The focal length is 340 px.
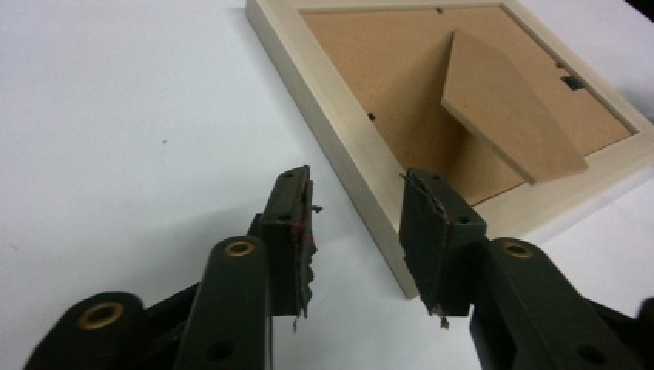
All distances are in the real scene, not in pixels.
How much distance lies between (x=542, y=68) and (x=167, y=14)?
10.65 inches

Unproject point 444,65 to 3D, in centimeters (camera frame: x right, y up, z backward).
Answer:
(8.0, 8.1, -22.5)

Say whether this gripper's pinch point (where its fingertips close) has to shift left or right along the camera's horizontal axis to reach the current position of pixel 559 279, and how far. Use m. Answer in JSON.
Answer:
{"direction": "right", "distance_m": 0.033}

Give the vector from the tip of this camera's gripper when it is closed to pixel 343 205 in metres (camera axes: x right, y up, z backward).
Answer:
(-0.002, -0.003, -0.051)

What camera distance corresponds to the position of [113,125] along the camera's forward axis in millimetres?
155

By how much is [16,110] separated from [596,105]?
355 mm

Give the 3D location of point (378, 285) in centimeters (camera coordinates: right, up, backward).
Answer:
(2.3, -4.4, -14.7)

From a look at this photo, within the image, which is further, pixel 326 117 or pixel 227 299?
pixel 326 117

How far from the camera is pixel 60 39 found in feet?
0.568

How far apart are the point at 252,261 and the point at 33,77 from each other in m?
0.167

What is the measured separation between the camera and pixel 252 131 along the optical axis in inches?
6.84

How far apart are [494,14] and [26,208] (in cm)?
34.0

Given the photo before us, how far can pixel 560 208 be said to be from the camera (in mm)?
176

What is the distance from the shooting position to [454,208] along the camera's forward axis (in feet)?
0.263

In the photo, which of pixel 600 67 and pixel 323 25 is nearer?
pixel 323 25

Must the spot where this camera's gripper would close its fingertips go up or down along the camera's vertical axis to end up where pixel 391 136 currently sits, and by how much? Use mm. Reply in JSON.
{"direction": "up", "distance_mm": 34}

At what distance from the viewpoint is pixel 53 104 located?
153 mm

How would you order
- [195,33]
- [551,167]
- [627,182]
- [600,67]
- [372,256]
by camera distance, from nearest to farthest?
1. [551,167]
2. [372,256]
3. [195,33]
4. [627,182]
5. [600,67]

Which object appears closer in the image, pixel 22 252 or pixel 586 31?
pixel 22 252

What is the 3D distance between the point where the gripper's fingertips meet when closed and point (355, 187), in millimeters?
46

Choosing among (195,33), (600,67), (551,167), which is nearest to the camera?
(551,167)

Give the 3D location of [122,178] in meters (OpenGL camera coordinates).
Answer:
(-0.088, 0.003, -0.143)

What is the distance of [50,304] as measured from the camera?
0.113m

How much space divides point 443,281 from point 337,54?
0.160m

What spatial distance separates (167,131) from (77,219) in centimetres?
5.4

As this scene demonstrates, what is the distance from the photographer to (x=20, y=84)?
154mm

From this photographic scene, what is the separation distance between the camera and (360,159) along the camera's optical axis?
0.513 ft
